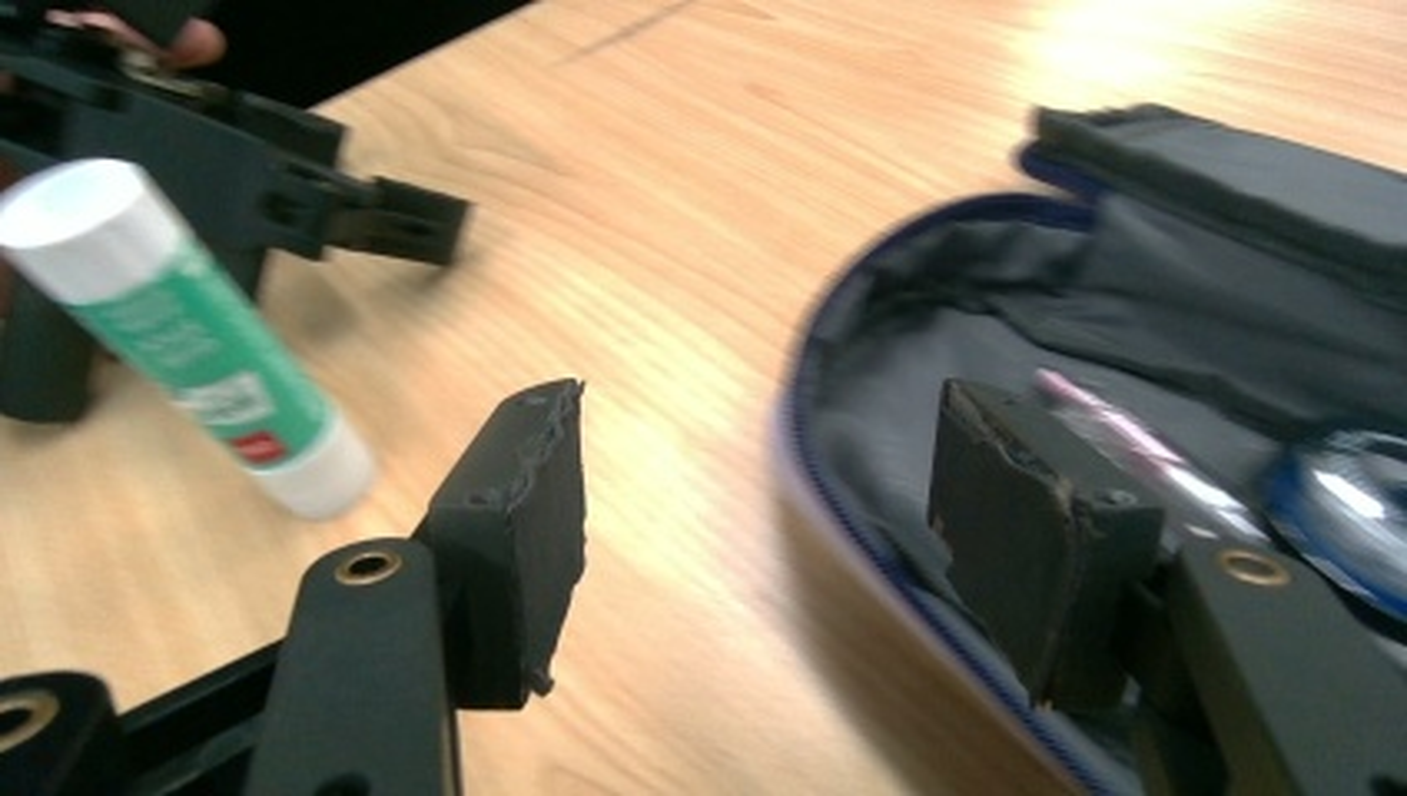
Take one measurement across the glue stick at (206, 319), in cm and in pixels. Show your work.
Physical span ≈ 2.5 cm
Edge pixels: (149, 377), (238, 288)
Span in the image = √((238 − 149)² + (377 − 288)²) = 126 px
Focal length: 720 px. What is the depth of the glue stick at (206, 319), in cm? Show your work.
Depth = focal length × physical span ÷ span in the image = 720 × 2.5 ÷ 126 = 14.3 cm
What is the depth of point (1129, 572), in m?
0.069
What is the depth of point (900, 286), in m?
0.188
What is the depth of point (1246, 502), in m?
0.145
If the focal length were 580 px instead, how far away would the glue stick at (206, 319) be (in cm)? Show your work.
Depth = focal length × physical span ÷ span in the image = 580 × 2.5 ÷ 126 = 11.5 cm
